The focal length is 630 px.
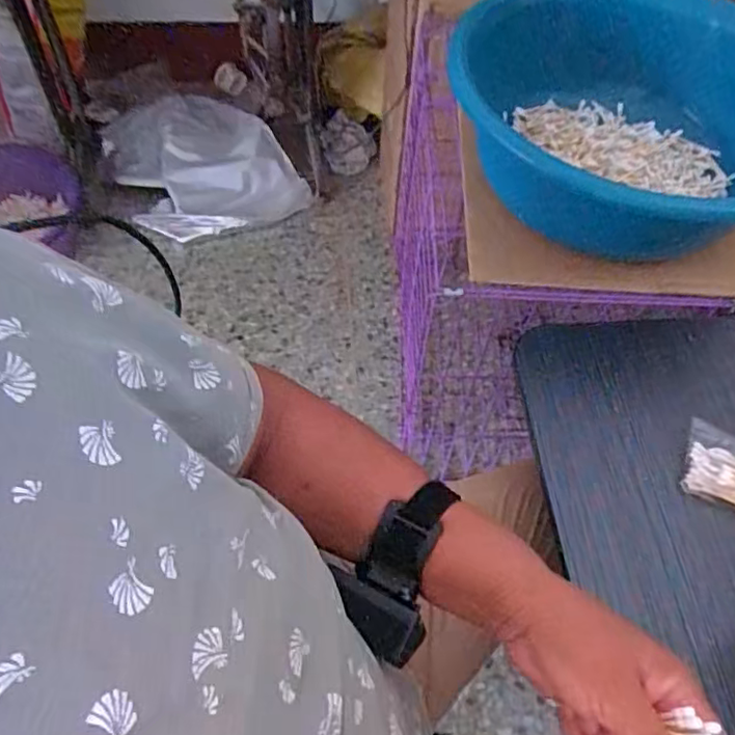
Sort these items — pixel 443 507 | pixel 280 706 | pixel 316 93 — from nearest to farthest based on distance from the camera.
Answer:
pixel 280 706 → pixel 443 507 → pixel 316 93

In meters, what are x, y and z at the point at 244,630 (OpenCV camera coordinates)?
(-0.049, 0.104, 0.249)

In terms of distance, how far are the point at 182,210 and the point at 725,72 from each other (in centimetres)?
103.6

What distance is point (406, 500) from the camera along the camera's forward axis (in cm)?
38.9

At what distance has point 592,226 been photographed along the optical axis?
61.2cm

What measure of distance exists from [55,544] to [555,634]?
0.840 feet

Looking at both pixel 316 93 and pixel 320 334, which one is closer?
pixel 320 334

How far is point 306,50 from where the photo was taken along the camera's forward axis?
1333mm

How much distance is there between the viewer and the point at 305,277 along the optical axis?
51.60 inches

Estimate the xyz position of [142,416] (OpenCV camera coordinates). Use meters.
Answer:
(-0.086, 0.019, 0.242)

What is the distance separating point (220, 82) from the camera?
1.540 metres

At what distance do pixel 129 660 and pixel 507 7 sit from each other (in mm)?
705

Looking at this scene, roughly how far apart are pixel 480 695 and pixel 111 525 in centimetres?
84.4

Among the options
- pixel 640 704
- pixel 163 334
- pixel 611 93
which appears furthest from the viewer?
pixel 611 93

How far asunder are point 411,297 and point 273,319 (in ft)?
0.912

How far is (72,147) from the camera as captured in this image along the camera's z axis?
138.6 cm

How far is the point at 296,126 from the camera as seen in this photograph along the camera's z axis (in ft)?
4.738

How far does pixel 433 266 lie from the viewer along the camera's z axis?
125.4 centimetres

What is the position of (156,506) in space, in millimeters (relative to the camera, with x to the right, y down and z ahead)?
(-77, 51, 229)

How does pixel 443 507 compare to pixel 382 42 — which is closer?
pixel 443 507

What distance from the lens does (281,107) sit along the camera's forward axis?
4.748 feet

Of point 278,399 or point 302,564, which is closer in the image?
point 302,564

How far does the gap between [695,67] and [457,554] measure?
0.657 m
